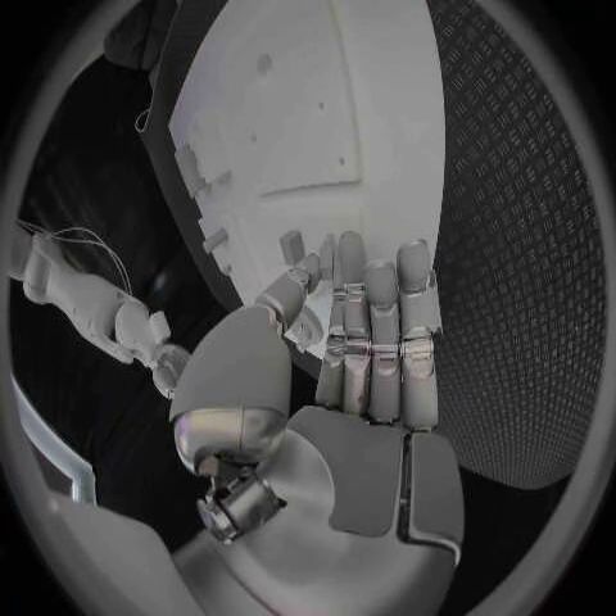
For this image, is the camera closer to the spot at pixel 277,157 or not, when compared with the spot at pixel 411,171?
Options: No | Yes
No
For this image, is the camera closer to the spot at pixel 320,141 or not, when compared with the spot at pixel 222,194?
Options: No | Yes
Yes
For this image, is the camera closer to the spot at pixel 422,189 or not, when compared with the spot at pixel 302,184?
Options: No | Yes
Yes
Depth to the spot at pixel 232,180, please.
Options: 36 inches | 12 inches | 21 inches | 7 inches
7 inches
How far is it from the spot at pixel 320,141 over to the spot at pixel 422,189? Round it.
3 inches.
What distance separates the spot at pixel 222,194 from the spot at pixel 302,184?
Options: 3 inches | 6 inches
6 inches
